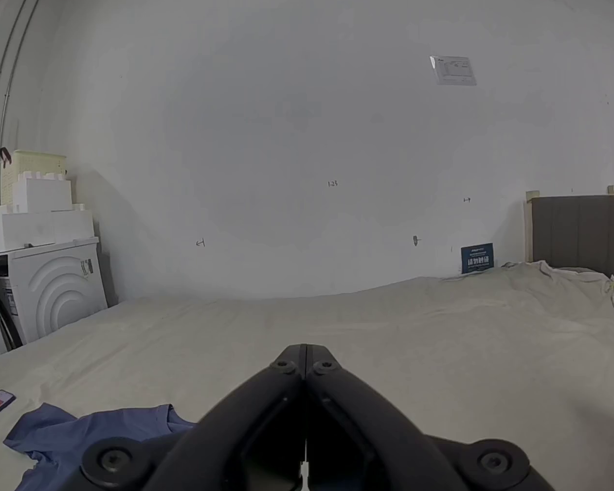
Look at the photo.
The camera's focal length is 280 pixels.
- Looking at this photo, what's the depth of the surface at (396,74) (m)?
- approx. 1.060 m
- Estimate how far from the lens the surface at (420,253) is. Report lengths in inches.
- approx. 45.6 in
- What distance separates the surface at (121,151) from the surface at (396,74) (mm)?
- approx. 1470 mm
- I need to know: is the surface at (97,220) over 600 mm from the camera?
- yes
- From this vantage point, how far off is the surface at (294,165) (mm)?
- approx. 1156 mm
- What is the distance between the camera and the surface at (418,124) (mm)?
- approx. 1086 mm
